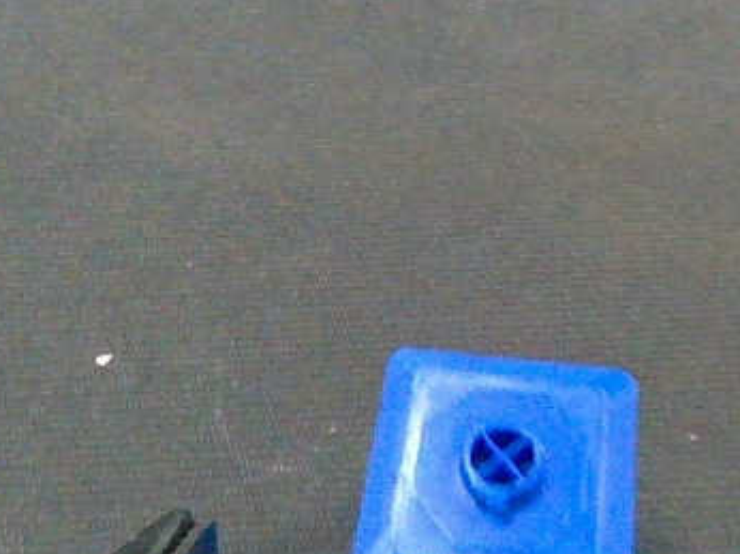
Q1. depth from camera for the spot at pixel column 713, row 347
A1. approximately 0.23 m

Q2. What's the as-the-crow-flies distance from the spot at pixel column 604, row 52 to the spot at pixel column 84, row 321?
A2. approximately 0.19 m

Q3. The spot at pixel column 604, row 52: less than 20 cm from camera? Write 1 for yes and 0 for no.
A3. 0

